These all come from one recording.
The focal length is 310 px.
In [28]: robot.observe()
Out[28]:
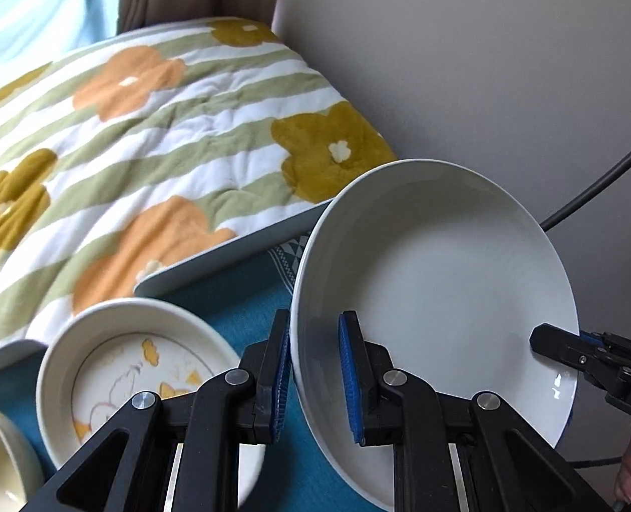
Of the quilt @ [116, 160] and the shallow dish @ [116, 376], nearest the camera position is the shallow dish.
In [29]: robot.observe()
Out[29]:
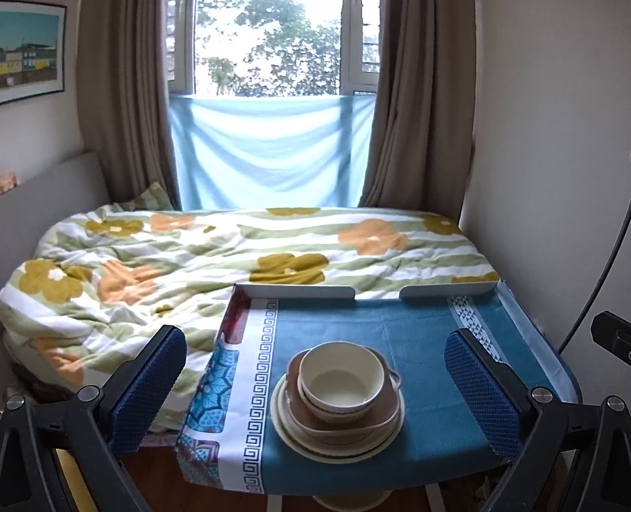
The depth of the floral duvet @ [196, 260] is 45.0 in.
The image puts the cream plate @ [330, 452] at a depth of 13.4 in.
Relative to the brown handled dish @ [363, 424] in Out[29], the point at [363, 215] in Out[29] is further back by 43.1 in.
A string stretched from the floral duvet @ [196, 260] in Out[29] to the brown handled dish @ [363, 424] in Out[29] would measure 38.0 in.
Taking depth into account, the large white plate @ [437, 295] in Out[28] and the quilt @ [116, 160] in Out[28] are 21.7 in apart.
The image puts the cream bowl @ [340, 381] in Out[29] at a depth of 16.9 in.
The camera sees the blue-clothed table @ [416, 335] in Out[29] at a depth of 23.2 in.
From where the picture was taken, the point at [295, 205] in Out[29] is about 70.8 in away.
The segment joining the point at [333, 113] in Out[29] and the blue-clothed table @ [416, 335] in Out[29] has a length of 54.0 in.
